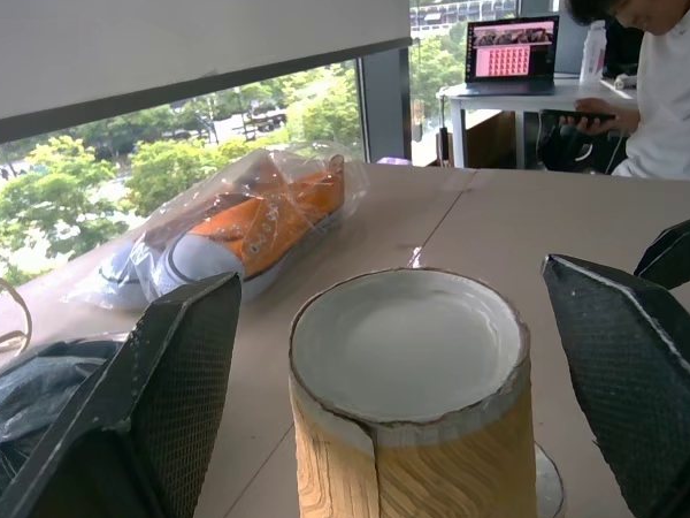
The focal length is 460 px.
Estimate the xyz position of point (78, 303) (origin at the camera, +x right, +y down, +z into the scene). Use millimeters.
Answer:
(-249, 42, 425)

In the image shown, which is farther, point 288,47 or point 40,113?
point 288,47

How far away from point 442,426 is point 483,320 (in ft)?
0.085

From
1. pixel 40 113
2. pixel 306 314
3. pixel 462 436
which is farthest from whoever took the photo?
pixel 40 113

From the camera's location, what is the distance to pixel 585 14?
86.7cm

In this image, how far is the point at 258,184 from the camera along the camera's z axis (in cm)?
48.6

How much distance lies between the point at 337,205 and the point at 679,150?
0.842m

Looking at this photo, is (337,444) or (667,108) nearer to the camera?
(337,444)

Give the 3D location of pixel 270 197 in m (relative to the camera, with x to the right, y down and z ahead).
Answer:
(-0.075, -0.062, 0.461)

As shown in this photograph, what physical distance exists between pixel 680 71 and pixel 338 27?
725 millimetres

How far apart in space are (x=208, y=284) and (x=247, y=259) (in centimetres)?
30.5

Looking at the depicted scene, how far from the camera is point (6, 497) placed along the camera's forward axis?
0.174 ft

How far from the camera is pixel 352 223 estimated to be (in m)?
0.542

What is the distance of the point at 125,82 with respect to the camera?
26.50 inches

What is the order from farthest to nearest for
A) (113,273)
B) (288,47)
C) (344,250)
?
(288,47) → (344,250) → (113,273)

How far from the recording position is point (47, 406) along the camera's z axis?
0.756 feet

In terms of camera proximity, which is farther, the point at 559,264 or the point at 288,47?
the point at 288,47

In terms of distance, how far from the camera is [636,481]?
0.225 ft

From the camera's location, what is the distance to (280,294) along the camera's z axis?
0.421 meters

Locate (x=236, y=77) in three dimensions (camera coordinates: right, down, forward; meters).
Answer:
(-0.197, -0.330, 0.825)

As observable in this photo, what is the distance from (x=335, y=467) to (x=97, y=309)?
0.395 meters

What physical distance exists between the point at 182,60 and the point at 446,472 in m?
0.804

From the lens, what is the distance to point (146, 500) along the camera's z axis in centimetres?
6.1
